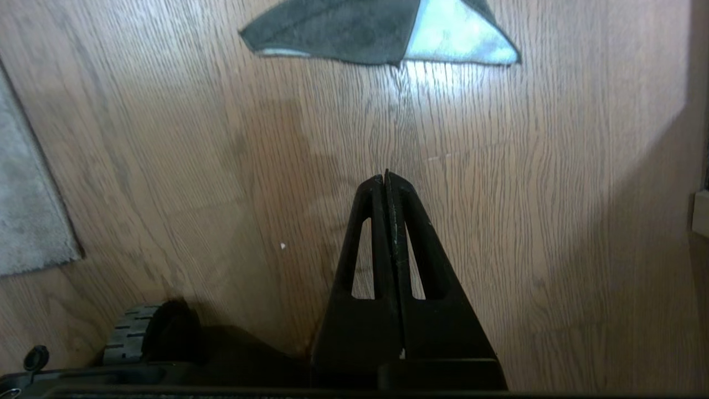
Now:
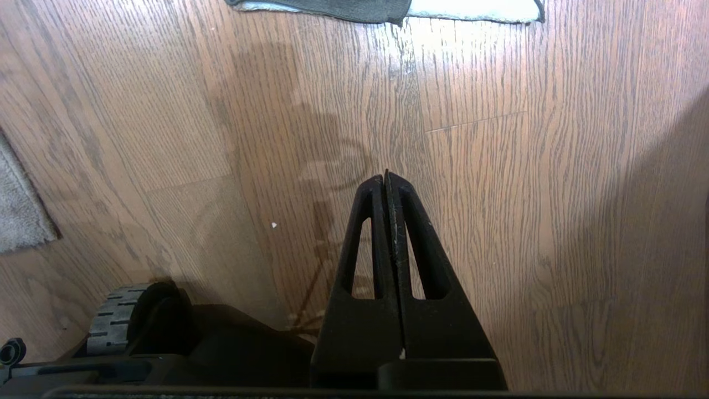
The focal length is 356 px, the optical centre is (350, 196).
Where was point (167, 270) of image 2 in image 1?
[180, 290]
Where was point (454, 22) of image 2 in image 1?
[444, 64]
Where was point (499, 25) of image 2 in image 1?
[484, 67]
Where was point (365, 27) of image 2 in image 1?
[368, 69]
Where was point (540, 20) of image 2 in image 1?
[519, 62]
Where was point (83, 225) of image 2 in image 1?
[106, 245]
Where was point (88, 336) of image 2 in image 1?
[105, 347]
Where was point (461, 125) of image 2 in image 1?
[454, 153]
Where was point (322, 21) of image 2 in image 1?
[331, 64]
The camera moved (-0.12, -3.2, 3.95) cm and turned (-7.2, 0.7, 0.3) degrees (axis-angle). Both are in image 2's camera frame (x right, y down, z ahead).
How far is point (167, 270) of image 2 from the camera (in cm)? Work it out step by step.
Same point in image 1: (180, 290)
Lens distortion: small
Corrected for the turn = (180, 290) rotated by (7.2, -0.7, -0.3) degrees = (179, 245)
Parallax in y = 245 - 270 = -25 px
Pixels from centre = 245 - 196 = 49 px
Depth = (focal length * move down - pixels from centre * move ahead) / parallax = (356 * (-3.2) - 49 * 3.95) / (-25) = (-1139.2 - 193.55) / (-25) = -1332.75 / (-25) = 53.3 cm
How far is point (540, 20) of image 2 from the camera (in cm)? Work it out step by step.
Same point in image 1: (519, 62)
Lens distortion: small
Corrected for the turn = (519, 62) rotated by (7.2, -0.7, -0.3) degrees = (522, 8)
Parallax in x = 522 - 540 = -18 px
Pixels from centre = 522 - 350 = 172 px
Depth = (focal length * move right - pixels from centre * move ahead) / parallax = (356 * (-0.12) - 172 * 3.95) / (-18) = (-42.72 - 679.4) / (-18) = -722.12 / (-18) = 40.1 cm
